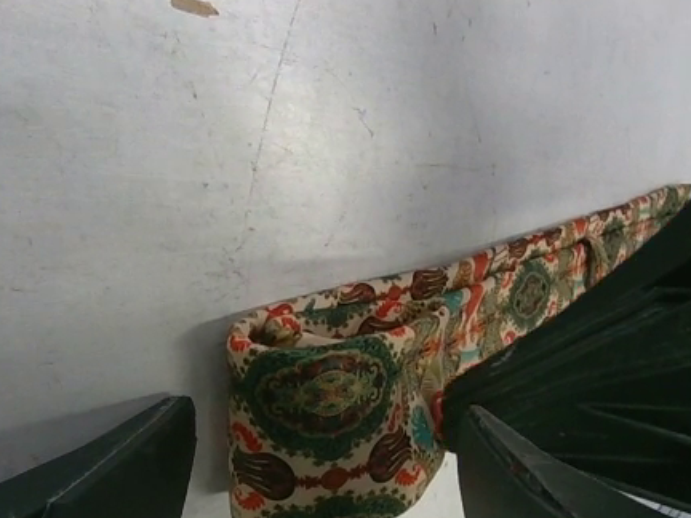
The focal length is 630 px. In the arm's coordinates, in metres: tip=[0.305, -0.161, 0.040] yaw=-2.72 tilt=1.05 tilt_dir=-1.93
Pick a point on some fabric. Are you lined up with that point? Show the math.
Fabric: at (341, 370)
Spot straight below the gripper: (322, 416)
Error right in the picture ≈ -0.005 m, after correcting for the viewing angle (in raw pixels, the point is right of the landing spot)
Error up in the picture ≈ 0.014 m
Picture right, in the arm's axes = (cos(yaw), sin(yaw)) = (cos(-2.72), sin(-2.72)) = (-0.912, -0.409)
Picture up, in the arm's axes = (-sin(yaw), cos(yaw)) = (0.409, -0.912)
Move = error right · picture right + error up · picture up = -0.005 · (-0.912, -0.409) + 0.014 · (0.409, -0.912) = (0.010, -0.011) m
New position = tip + move = (0.305, -0.161) + (0.010, -0.011) = (0.315, -0.172) m
Length of the move = √(0.010² + (-0.011)²) = 0.015 m
Lined up (within 0.02 m)? 0.015 < 0.02, so yes
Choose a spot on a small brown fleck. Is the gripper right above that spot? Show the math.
Small brown fleck: at (181, 2)
Spot straight below the gripper: (322, 416)
Error right in the picture ≈ -0.016 m
Error up in the picture ≈ 0.092 m
Picture right, in the arm's axes = (cos(yaw), sin(yaw)) = (cos(-2.72), sin(-2.72)) = (-0.912, -0.409)
Picture up, in the arm's axes = (-sin(yaw), cos(yaw)) = (0.409, -0.912)
Move = error right · picture right + error up · picture up = -0.016 · (-0.912, -0.409) + 0.092 · (0.409, -0.912) = (0.052, -0.077) m
New position = tip + move = (0.305, -0.161) + (0.052, -0.077) = (0.357, -0.238) m
Length of the move = √(0.052² + (-0.077)²) = 0.093 m
Lined up (within 0.02 m)? 0.093 ≥ 0.02, so no
